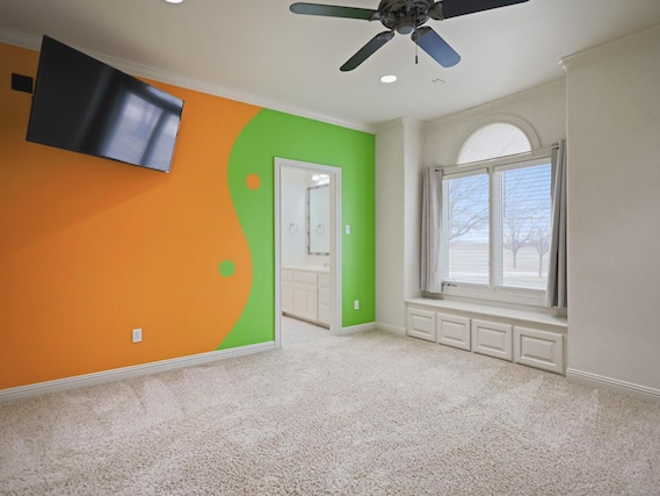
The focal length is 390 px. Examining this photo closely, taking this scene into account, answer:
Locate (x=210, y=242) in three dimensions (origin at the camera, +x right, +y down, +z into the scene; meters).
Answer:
(-1.20, -0.06, 3.87)

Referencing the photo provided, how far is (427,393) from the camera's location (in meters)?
3.10

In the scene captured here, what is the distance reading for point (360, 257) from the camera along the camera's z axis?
5188 mm

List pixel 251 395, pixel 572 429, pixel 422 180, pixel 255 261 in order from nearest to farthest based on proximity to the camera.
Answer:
pixel 572 429
pixel 251 395
pixel 255 261
pixel 422 180

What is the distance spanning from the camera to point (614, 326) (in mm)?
3119

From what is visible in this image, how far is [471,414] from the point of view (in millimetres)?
2742

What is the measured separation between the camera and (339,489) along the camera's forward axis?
1.91 meters

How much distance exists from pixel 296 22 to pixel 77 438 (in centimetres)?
310

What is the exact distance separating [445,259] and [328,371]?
2232 millimetres

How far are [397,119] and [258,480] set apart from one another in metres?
4.27

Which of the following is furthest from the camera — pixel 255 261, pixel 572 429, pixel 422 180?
pixel 422 180

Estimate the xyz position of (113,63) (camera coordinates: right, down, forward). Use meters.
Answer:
(-1.85, -1.57, 3.29)

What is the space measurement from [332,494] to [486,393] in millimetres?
1770

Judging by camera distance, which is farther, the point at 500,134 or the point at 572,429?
the point at 500,134

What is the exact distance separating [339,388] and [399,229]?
242 cm

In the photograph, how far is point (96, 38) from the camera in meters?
2.96

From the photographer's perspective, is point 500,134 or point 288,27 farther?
point 500,134

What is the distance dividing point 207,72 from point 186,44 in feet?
1.65

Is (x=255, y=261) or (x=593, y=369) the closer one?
(x=593, y=369)

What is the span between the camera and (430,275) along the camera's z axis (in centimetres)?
490

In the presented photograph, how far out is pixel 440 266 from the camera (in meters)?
4.88

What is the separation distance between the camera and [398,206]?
5.01 metres

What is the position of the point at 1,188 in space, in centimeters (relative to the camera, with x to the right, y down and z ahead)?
(-243, -44, 285)
